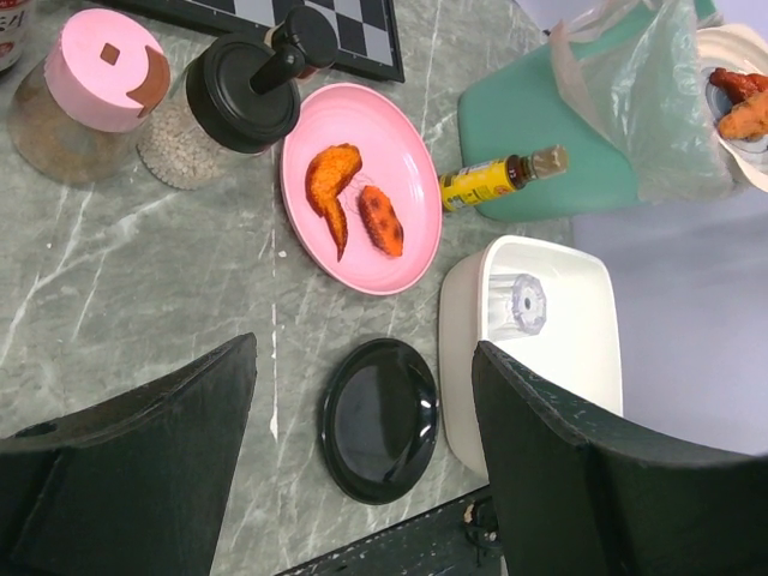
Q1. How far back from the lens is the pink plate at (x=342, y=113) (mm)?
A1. About 445 mm.

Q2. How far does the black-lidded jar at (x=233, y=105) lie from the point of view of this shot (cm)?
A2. About 25.6 cm.

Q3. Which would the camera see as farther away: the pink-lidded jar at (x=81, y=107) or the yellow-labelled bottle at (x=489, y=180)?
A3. The yellow-labelled bottle.

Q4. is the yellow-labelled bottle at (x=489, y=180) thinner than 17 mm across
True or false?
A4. False.

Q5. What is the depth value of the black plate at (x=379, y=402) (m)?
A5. About 0.446 m.

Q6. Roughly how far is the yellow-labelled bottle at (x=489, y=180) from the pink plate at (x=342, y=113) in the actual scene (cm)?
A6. About 16.3 cm.

